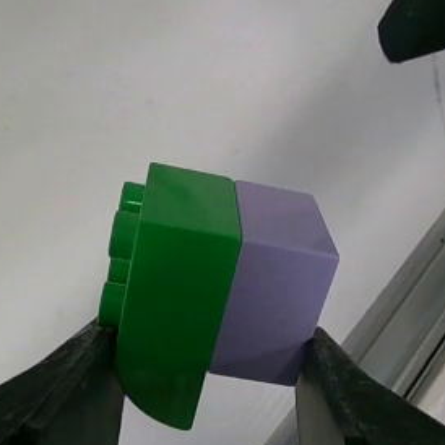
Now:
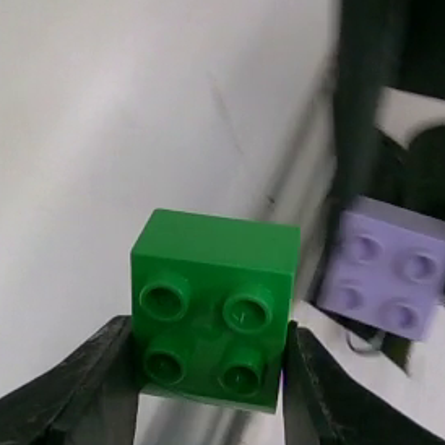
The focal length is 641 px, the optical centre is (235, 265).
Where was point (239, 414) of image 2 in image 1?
hidden
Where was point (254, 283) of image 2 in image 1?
moved
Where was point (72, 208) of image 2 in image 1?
[261, 158]
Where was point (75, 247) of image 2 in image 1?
hidden
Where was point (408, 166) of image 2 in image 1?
out of view
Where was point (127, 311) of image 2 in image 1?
hidden
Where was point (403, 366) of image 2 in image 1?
out of view
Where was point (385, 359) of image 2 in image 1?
out of view
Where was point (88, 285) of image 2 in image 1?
hidden
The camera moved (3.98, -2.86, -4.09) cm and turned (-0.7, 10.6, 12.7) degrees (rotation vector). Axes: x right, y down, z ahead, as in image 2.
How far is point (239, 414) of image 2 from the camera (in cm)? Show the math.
Match in image 1: hidden, so can't triangulate
Depth ≈ 48.1 cm
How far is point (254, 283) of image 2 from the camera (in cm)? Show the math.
Match in image 1: it moved, so can't triangulate
Depth ≈ 12.4 cm
